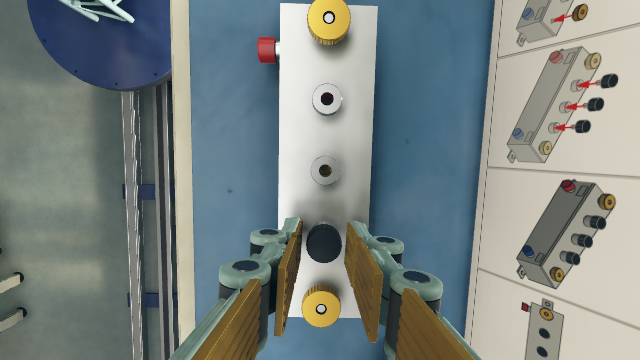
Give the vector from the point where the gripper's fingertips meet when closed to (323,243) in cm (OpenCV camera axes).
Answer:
(-0.1, -0.3, 1.1)

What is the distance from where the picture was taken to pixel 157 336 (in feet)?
4.000

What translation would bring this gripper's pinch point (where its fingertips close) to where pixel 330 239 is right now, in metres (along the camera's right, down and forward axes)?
(0.004, -0.006, 0.011)

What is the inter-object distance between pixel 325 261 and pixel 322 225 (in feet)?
0.083

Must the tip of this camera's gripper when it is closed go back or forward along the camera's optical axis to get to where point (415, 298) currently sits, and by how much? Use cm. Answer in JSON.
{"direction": "back", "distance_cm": 8.8}

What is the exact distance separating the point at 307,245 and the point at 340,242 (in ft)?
0.076

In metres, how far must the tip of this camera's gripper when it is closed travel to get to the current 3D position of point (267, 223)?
0.117

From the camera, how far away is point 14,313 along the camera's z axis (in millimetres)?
1157

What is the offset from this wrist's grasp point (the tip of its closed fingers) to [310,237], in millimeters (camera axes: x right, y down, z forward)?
(-10, -8, 10)

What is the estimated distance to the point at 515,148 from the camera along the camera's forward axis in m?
0.260

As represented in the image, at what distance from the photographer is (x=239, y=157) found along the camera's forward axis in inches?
11.41

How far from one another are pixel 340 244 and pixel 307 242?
0.91 inches

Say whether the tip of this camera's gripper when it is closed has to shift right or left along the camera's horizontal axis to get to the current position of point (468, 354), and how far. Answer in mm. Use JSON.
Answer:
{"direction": "right", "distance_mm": 36}

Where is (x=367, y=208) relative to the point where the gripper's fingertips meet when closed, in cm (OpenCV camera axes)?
(3.5, -2.5, 3.8)

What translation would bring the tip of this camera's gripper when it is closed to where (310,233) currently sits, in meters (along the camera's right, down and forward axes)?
(-0.010, -0.009, 0.015)

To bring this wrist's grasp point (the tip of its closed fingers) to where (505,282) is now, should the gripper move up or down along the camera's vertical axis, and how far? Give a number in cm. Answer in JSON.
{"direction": "down", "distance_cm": 4.7}

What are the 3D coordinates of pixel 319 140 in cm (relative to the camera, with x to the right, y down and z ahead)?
(0.0, -3.1, 22.6)

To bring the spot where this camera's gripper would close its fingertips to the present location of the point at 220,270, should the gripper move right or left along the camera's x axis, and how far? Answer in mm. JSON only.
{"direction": "left", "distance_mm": 43}

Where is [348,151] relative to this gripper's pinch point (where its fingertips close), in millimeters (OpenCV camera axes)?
(19, -70, 33)

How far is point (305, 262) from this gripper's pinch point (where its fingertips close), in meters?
0.048
